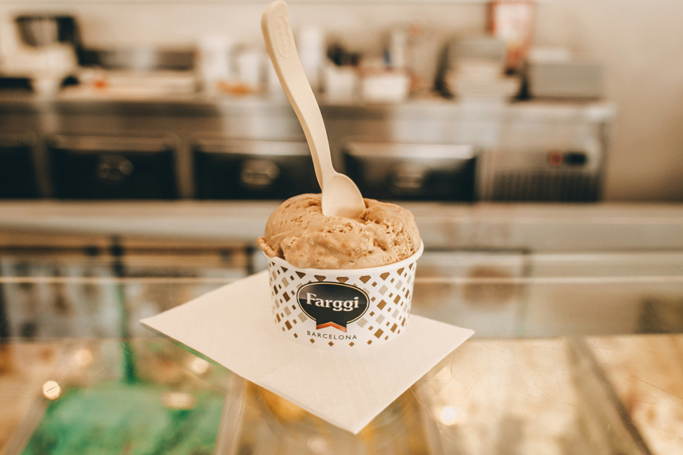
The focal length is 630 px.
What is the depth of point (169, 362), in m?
0.299
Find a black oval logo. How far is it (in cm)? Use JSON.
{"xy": [333, 304], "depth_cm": 31.1}
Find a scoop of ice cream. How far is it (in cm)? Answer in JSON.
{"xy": [339, 235], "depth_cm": 30.7}
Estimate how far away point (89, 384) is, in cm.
28.0
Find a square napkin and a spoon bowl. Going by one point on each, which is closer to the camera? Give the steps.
Square napkin: pixel (305, 367), depth ≈ 30.0 cm
Spoon bowl: pixel (342, 197), depth ≈ 33.9 cm
Depths: 30.0 < 33.9
Closer: square napkin
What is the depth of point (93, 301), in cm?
35.6
